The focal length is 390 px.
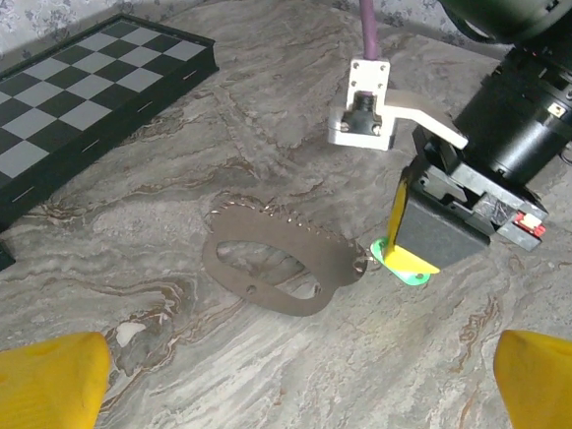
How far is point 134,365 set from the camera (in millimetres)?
284

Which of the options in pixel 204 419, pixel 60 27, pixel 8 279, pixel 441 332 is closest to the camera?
pixel 204 419

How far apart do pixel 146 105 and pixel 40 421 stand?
1.411 ft

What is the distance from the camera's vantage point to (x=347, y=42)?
0.583m

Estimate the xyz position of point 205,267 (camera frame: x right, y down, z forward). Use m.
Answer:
(-0.070, 0.045, 0.336)

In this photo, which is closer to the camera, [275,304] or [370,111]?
[370,111]

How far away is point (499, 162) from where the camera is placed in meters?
0.203

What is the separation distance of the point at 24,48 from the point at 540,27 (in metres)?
0.634

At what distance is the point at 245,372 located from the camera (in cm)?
27.9

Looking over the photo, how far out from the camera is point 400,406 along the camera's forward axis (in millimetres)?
261

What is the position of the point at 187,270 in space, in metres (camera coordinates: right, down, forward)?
(-0.085, 0.048, 0.335)

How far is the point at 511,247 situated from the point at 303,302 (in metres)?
0.194

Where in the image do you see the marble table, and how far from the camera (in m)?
[171,169], 0.414 m

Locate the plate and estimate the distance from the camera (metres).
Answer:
[304, 258], 0.335 metres

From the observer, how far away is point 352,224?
0.361m

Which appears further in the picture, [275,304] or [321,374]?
[275,304]

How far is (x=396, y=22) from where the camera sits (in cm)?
69.6

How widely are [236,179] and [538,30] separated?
0.289 meters

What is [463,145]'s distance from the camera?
20.8 centimetres
